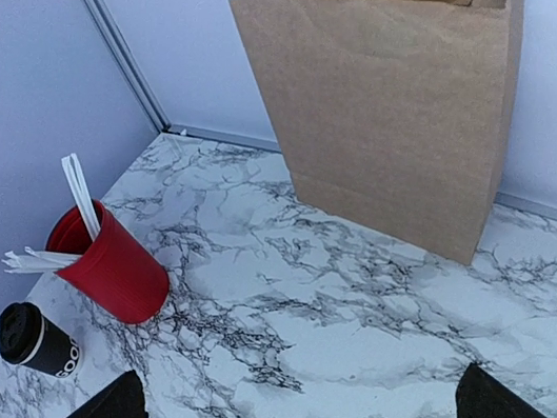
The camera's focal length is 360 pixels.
- To slide the red holder at [115, 273] to the horizontal centre of the photo, which way should it move, left or right?
- right
- If only the right half of the picture were blacked out, would the red holder at [115, 273] be mostly blacked out too?
- no
